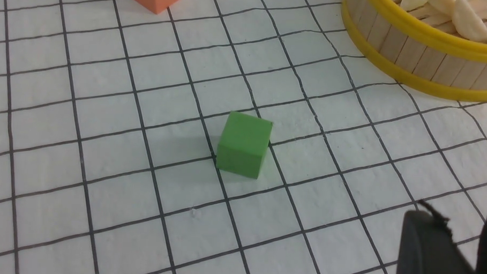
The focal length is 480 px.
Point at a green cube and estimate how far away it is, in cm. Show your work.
Position in the image: (243, 145)
Edge pixels: (235, 173), (251, 116)
Apparent span = √((251 − 235)² + (173 − 116)²) = 59 px
Real span ≈ 4.5 cm
Distance from the camera = focal length × real span ÷ apparent span = 480 × 4.5 ÷ 59 = 36.6 cm
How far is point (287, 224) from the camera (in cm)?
35.5
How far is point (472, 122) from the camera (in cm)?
43.8
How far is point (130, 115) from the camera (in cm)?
40.2
